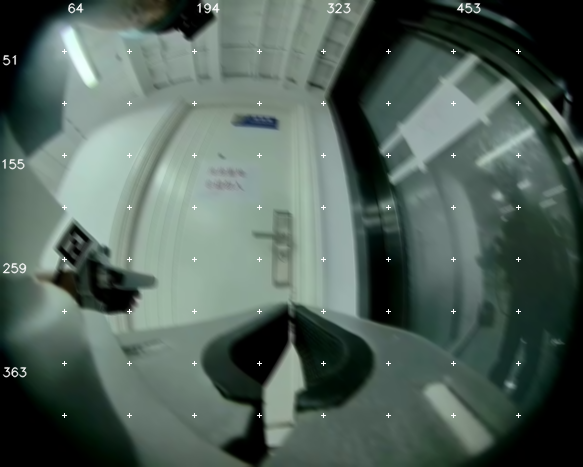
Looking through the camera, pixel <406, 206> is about 0.48 m away.
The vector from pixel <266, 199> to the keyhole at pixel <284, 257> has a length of 0.28 m.
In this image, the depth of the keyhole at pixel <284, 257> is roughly 0.57 m.
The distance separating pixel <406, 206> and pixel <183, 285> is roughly 1.00 m.
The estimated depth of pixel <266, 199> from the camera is 0.62 m.
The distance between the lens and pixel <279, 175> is 0.66 m.
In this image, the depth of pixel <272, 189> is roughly 0.64 m.
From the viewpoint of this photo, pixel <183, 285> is 0.46 m away.
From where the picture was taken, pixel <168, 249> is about 0.47 m away.
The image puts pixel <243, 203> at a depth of 0.59 m.
